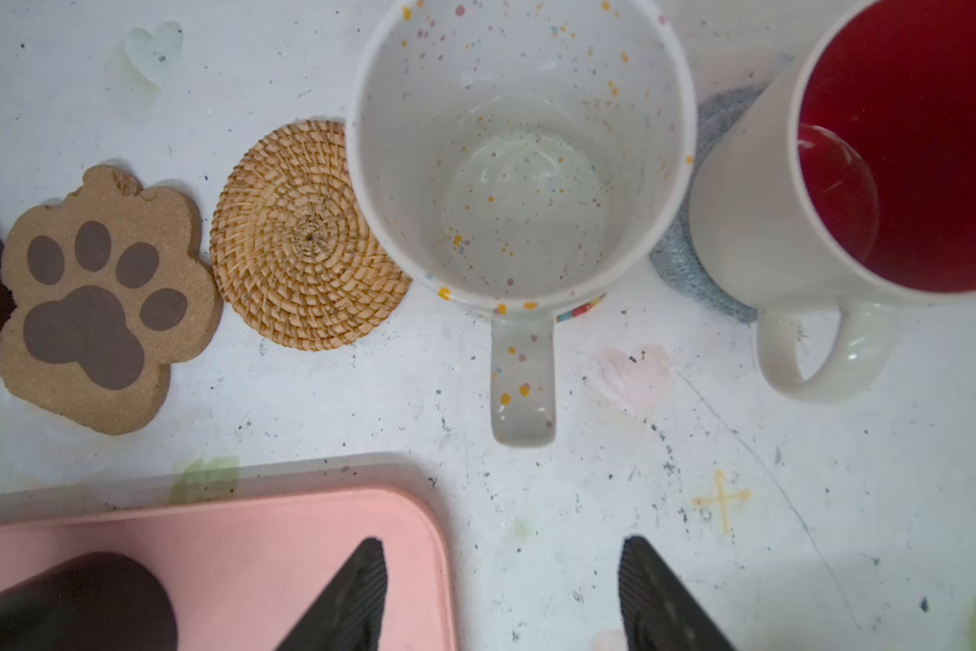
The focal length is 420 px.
What distance along the pointing axis separates the jaws from the golden woven coaster near [311, 280]? No need to be exact. Tell me briefly.
Answer:
Looks like 13 centimetres.
What distance along the pointing axis separates the jaws from the speckled mug near [520, 131]? No need to be exact. Tell me briefly.
Answer:
Looks like 15 centimetres.
What distance along the pointing axis separates the jaws from the red-lined mug near [905, 176]? No need to be exact. Tell me briefly.
Answer:
Looks like 11 centimetres.
What distance along the pointing axis separates the jaws from the paw coaster near [106, 278]? No need to be exact. Tell me briefly.
Answer:
Looks like 14 centimetres.
Is the red-lined mug near [905, 176] higher or lower than the gripper's aim point in the wrist camera, and by what distance? No need to be exact. Tell me briefly.
Answer:
Target offset 6 centimetres up.
What's the sideways correction so the jaws line up with the speckled mug near [520, 131]? No need to be exact. Tell me briefly.
Answer:
1 centimetre to the right, more or less.
Which way is the golden woven coaster near [311, 280] from the gripper, left or right? Tell me briefly.
Answer:
Left, I think.
